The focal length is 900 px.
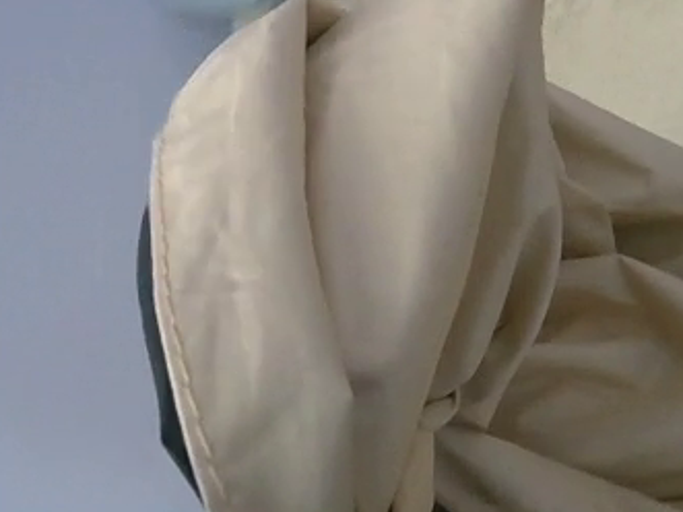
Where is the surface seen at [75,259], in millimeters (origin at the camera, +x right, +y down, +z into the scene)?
(-255, 3, 858)

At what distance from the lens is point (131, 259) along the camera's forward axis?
0.89 meters

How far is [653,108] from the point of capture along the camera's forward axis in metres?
0.47

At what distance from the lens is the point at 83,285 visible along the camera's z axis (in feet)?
2.85

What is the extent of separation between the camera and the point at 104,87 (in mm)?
846

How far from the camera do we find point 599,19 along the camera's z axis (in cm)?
49.6

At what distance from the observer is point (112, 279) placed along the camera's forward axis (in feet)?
2.89

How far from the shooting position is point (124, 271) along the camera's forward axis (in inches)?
34.98

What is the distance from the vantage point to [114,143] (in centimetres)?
86.0

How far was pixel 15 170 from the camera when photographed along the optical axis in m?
0.81
